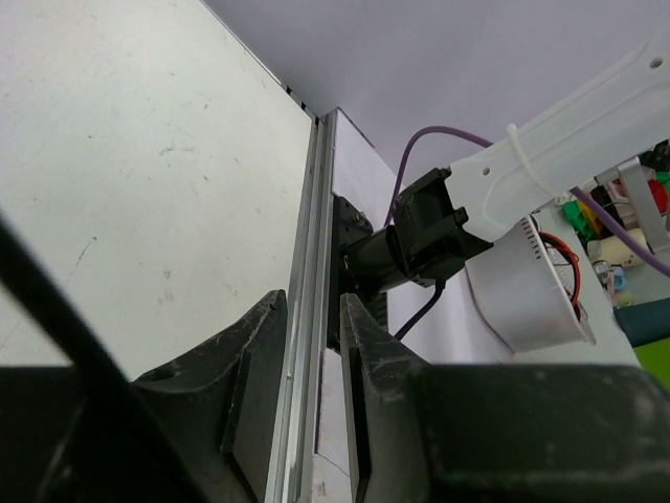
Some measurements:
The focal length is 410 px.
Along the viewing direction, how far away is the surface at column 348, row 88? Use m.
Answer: About 0.597 m.
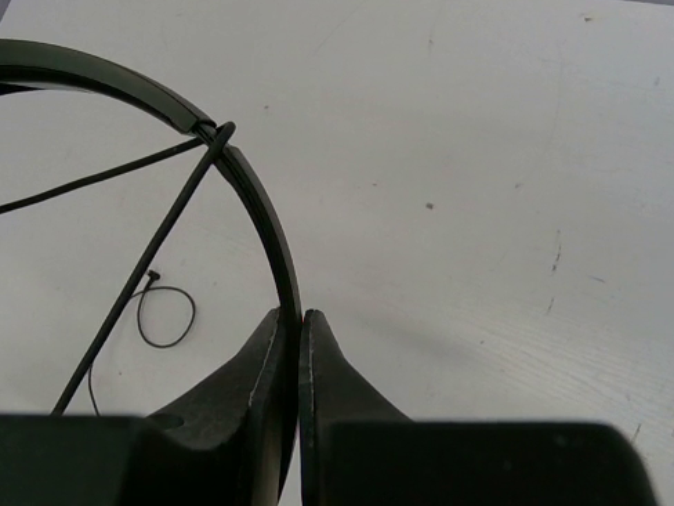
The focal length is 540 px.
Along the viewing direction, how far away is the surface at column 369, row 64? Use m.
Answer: About 0.533 m.
